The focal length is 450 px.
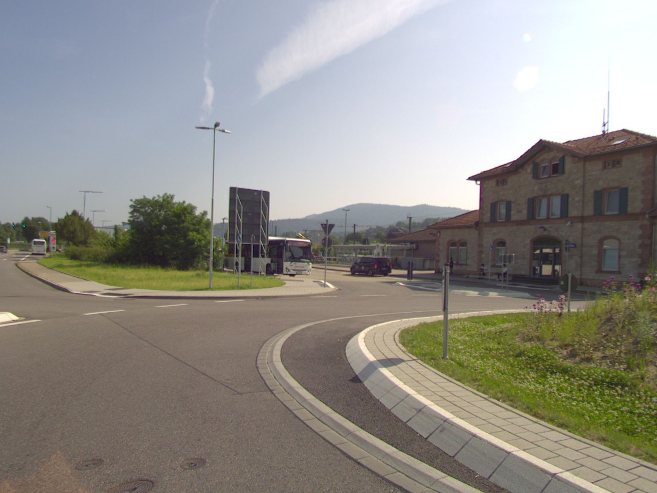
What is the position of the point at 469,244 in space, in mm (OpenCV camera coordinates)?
(12781, -139, 41908)

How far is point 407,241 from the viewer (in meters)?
58.5

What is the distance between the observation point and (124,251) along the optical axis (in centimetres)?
4696

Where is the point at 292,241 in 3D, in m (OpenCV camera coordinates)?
(-2.84, -0.36, 34.78)

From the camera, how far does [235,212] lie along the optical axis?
29.5 meters

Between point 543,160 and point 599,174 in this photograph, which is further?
point 543,160

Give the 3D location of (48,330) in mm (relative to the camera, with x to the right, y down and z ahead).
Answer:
(-6418, 1862, 9918)

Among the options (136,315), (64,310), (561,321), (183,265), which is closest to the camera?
(561,321)

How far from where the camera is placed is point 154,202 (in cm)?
4370

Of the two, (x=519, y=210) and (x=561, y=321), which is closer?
(x=561, y=321)

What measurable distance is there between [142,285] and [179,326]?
15.1 metres

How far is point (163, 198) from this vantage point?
42367 mm

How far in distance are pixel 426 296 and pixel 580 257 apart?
49.5 feet

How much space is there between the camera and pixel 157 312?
14.3 meters

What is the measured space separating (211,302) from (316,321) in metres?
7.96

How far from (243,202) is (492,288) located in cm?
1661

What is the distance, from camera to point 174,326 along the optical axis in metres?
10.8

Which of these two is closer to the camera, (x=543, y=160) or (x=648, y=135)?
(x=648, y=135)

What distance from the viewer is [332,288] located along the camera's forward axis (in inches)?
1069

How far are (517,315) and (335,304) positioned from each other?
7.48 meters

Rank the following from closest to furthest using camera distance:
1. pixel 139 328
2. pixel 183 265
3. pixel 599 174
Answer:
pixel 139 328
pixel 599 174
pixel 183 265

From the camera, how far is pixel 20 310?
14.1m

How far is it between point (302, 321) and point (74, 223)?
60812 millimetres
